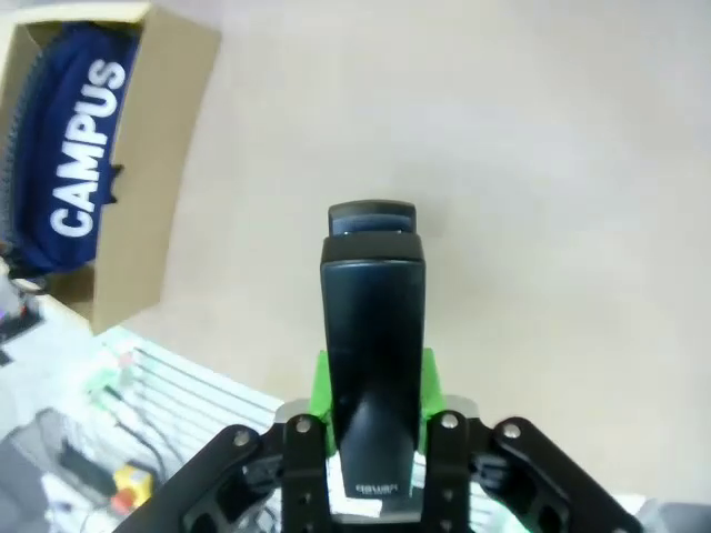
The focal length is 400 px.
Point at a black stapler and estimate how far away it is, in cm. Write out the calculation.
Pixel: (372, 289)
Endpoints: (327, 349), (422, 349)
Size in the image = 422 - 327 = 95 px
Actual size ≈ 2.6 cm
Distance from the camera = focal length · actual size / size in the image = 400 · 2.6 / 95 = 10.9 cm
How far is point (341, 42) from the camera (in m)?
0.251
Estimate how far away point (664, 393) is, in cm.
26.2
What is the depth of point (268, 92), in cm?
27.0
